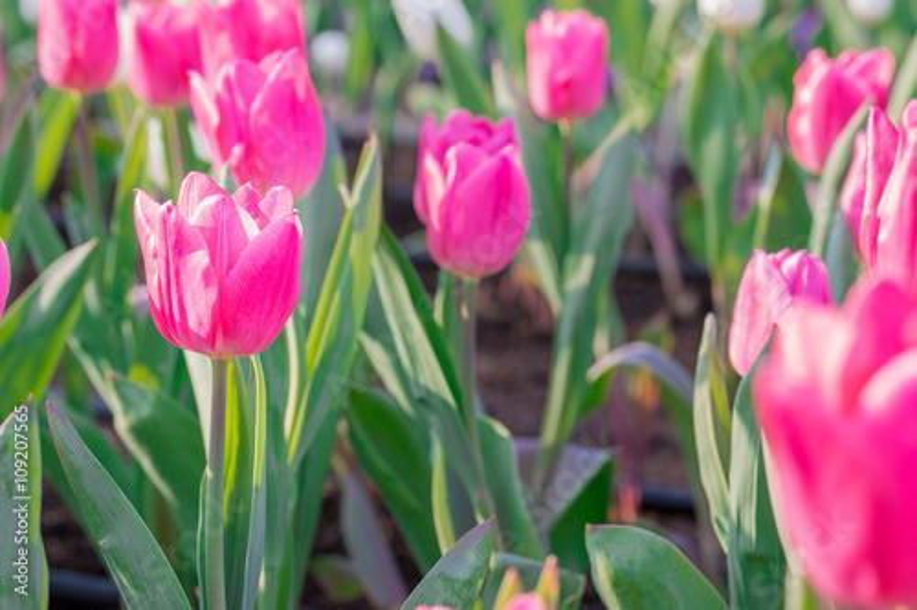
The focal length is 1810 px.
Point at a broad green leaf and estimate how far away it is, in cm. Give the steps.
Location: (585, 290)
Opposite edges: (538, 488), (622, 129)
Size in pixels = sqrt((622 - 538)**2 + (488 - 129)**2) = 369 px
Real size ~ 17.1 cm
Depth = focal length * real size / size in pixels = 1810 * 17.1 / 369 = 83.9 cm
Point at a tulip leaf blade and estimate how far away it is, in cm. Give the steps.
Location: (752, 515)
Opposite edges: (745, 376), (758, 609)
Size in pixels = sqrt((758 - 745)**2 + (609 - 376)**2) = 233 px
Real size ~ 8.1 cm
Depth = focal length * real size / size in pixels = 1810 * 8.1 / 233 = 62.9 cm
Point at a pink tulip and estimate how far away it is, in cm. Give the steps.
Location: (220, 266)
Opposite edges: (197, 174), (244, 354)
Size in pixels = sqrt((244 - 197)**2 + (354 - 174)**2) = 186 px
Real size ~ 5.8 cm
Depth = focal length * real size / size in pixels = 1810 * 5.8 / 186 = 56.4 cm
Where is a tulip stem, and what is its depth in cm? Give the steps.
Location: (88, 169)
Opposite edges: (81, 99), (96, 235)
Size in pixels = sqrt((96 - 81)**2 + (235 - 99)**2) = 137 px
Real size ~ 6.3 cm
Depth = focal length * real size / size in pixels = 1810 * 6.3 / 137 = 83.2 cm
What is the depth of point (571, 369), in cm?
83.6
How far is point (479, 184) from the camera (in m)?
0.659
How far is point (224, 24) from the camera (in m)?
0.725
